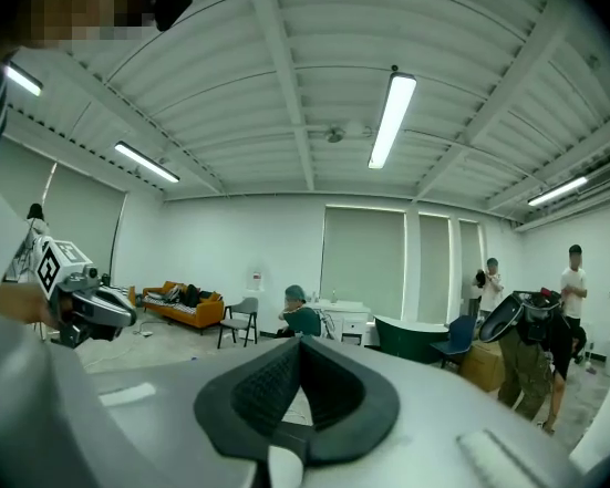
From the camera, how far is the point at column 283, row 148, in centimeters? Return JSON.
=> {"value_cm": 227.1}
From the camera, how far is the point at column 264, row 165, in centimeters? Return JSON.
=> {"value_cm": 269.3}
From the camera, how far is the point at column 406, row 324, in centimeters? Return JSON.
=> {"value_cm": 224.7}
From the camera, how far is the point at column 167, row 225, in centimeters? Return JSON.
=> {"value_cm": 359.8}
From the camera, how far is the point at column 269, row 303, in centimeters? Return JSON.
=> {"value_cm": 298.9}
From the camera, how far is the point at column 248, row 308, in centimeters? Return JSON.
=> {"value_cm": 242.0}
